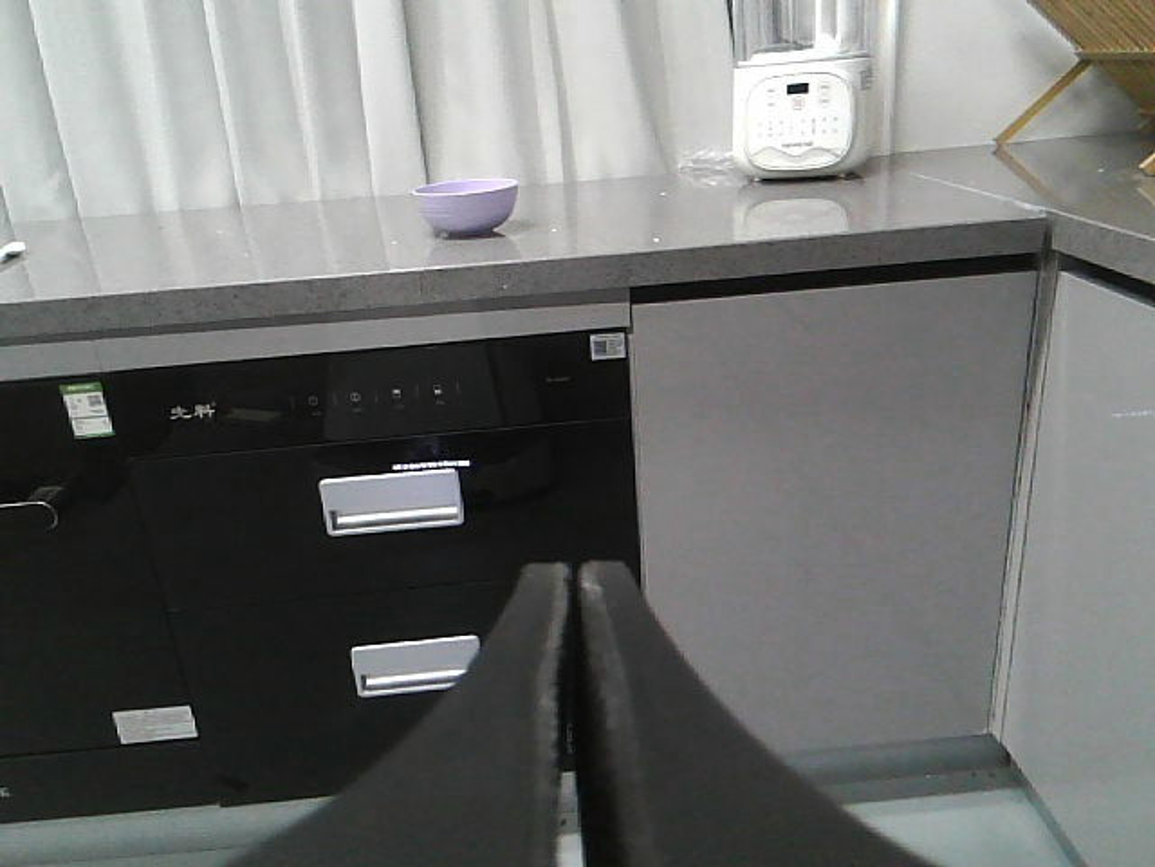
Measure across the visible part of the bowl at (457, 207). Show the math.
True size ≈ 11.4 cm
Edge pixels: (419, 207), (513, 207)
Size in the image = 513 - 419 = 94 px
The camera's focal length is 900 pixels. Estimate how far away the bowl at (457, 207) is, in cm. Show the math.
Depth = focal length · true size / size in the image = 900 · 11.4 / 94 = 109.1 cm
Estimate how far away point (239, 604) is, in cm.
111.7
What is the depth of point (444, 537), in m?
1.098
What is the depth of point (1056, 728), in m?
1.061
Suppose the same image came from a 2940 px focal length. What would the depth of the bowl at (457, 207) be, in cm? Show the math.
Depth = focal length · true size / size in the image = 2940 · 11.4 / 94 = 356.6 cm
